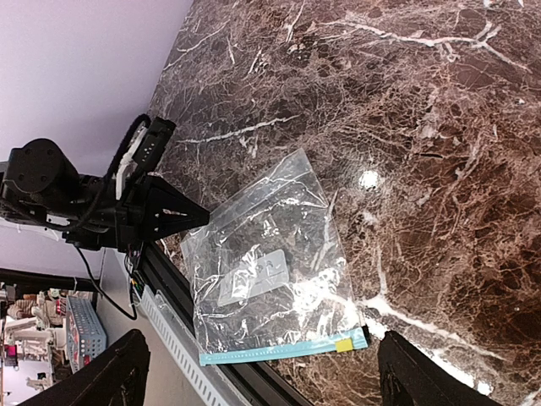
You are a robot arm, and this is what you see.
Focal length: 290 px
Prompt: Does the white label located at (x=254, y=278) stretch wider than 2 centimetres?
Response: yep

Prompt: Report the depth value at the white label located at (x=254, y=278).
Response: 29.2 centimetres

